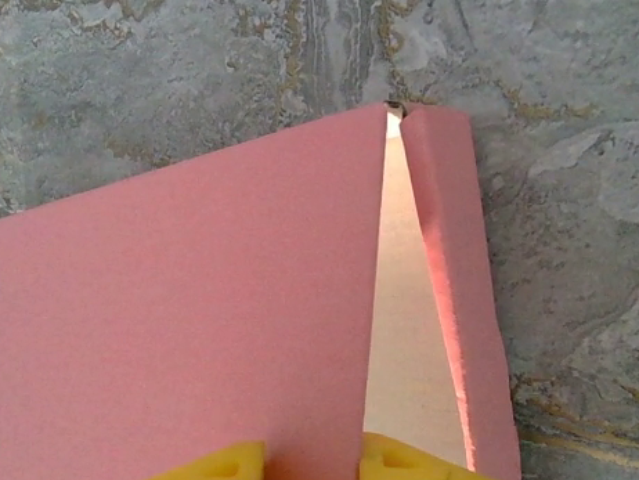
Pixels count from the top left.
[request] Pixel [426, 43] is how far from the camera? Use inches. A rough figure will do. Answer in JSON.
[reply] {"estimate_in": 5}
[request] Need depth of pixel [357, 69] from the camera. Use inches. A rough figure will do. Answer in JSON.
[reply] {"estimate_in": 5}
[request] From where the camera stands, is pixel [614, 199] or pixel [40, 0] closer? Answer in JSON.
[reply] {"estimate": "pixel [614, 199]"}
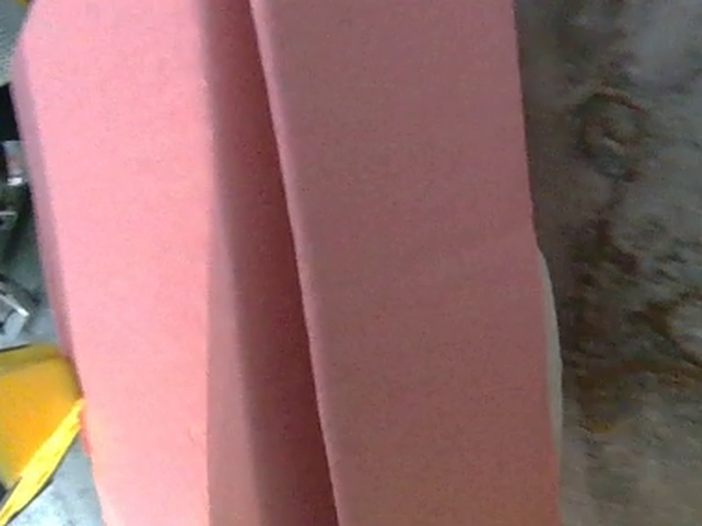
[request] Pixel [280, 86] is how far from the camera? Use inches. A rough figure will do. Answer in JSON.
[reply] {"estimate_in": 3}
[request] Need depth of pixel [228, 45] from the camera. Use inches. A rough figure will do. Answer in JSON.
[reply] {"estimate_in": 3}
